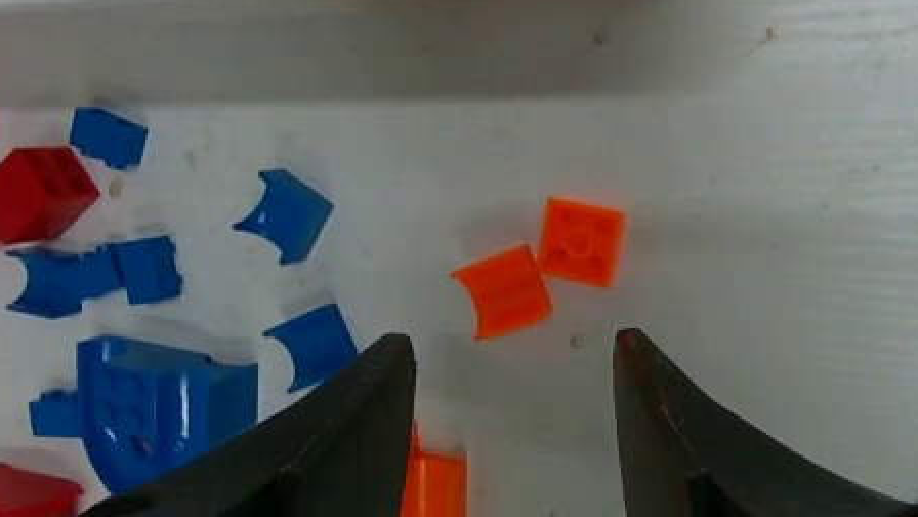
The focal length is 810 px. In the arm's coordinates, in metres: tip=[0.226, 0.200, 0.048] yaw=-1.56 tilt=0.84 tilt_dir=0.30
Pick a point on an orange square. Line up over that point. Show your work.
Orange square: at (585, 232)
Where the gripper would land: (554, 324)
Offset right in the picture ≈ 0.008 m
Offset up in the picture ≈ 0.020 m
Picture right, in the arm's axes = (cos(yaw), sin(yaw)) = (cos(-1.56), sin(-1.56)) = (0.011, -1.000)
Picture up, in the arm's axes = (-sin(yaw), cos(yaw)) = (1.000, 0.011)
Move = offset right * picture right + offset up * picture up = 0.008 * (0.011, -1.000) + 0.020 * (1.000, 0.011) = (0.020, -0.008) m
Goal = tip + move = (0.226, 0.200) + (0.020, -0.008) = (0.246, 0.192) m
Length of the move = sqrt(0.020^2 + (-0.008)^2) = 0.022 m
Already lined up (within 0.02 m)? 0.022 >= 0.02, so no
